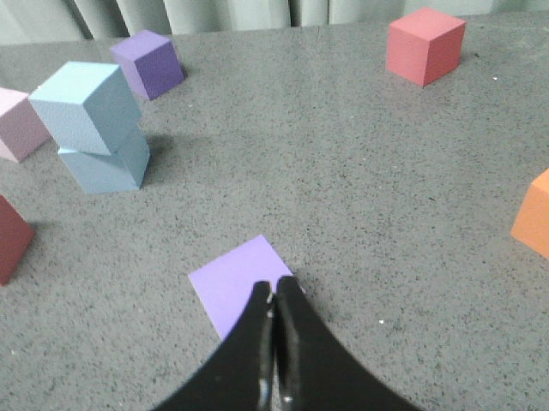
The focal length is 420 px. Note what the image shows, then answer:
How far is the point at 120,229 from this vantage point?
16.27 inches

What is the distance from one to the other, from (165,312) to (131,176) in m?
0.155

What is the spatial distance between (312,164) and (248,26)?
0.347 metres

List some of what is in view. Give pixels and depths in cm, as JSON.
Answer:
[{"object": "purple cube", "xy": [236, 282], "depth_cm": 28.6}]

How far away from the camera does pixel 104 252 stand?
0.397 m

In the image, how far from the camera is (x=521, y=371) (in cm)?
28.2

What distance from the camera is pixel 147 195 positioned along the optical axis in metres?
0.440

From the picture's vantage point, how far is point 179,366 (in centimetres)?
31.4

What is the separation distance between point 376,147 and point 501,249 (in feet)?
0.517

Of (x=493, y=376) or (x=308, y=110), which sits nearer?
(x=493, y=376)

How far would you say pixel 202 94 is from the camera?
1.832 feet

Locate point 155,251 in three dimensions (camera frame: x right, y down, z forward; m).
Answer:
(-0.107, 0.051, 0.390)

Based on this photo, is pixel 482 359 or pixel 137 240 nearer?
pixel 482 359

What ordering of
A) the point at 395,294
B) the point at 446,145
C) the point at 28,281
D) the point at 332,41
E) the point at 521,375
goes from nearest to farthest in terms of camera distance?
the point at 521,375 → the point at 395,294 → the point at 28,281 → the point at 446,145 → the point at 332,41

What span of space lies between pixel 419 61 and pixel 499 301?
0.957ft

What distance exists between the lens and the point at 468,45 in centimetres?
55.5

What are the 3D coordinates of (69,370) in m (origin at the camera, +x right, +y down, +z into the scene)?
(-0.153, 0.132, 0.323)

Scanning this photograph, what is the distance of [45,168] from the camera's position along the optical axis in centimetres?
49.3
